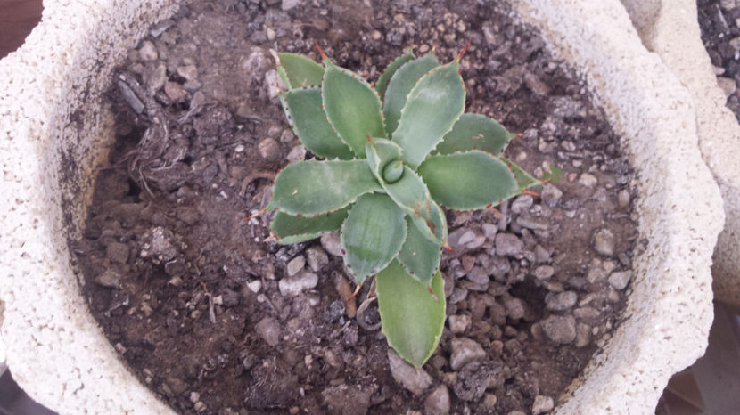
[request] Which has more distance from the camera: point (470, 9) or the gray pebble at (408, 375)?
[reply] Point (470, 9) is more distant.
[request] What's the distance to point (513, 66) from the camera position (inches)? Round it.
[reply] Depth: 18 inches.
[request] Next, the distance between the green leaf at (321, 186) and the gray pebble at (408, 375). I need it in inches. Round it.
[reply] It's about 4 inches.
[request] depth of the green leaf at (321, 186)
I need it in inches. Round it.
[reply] It's 14 inches away.
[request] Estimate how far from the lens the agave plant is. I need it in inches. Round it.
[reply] It's 14 inches away.
